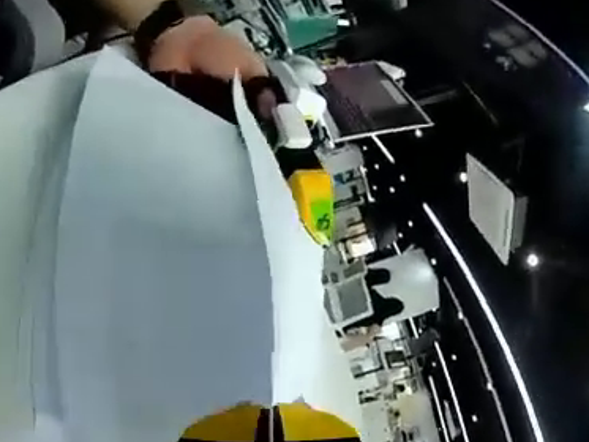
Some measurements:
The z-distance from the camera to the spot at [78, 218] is 12.5 centimetres.
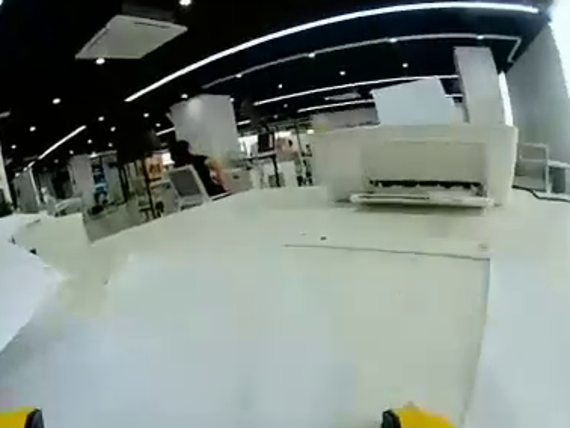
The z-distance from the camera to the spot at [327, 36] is 449.3 centimetres.
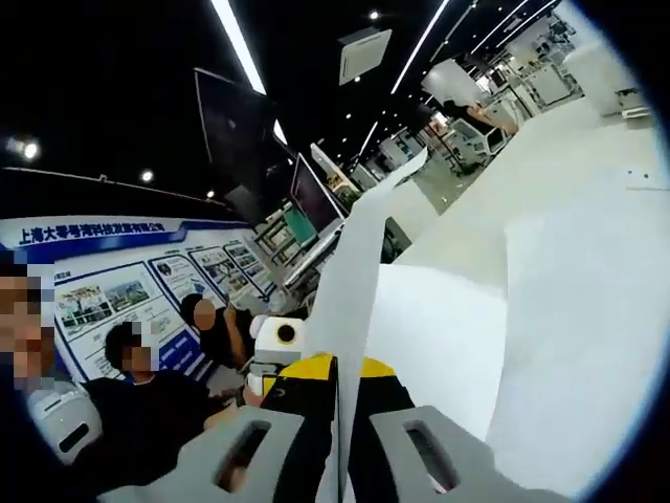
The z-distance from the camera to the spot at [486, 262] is 24.3 centimetres.
